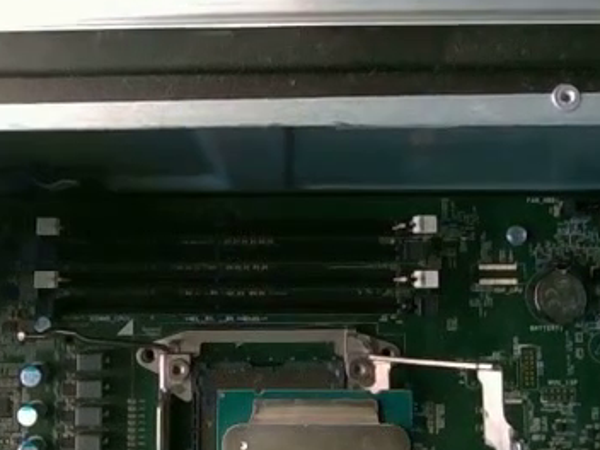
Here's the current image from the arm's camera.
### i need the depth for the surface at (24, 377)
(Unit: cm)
25.4 cm

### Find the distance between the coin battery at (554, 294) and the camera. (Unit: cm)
26.4 cm

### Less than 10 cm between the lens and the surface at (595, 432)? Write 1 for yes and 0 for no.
0

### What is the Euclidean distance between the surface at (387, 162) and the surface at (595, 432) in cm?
14.0 cm

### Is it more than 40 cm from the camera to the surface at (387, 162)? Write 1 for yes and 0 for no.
0

